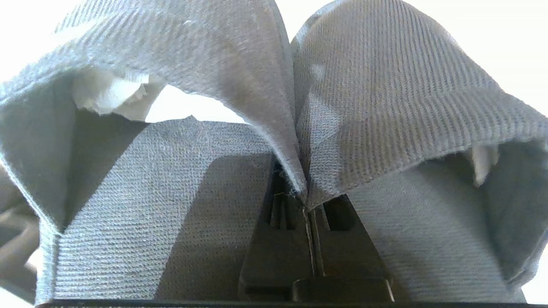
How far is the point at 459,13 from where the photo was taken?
0.371 m

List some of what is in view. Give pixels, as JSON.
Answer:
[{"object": "slippers", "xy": [385, 98]}]

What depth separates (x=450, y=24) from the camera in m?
0.373
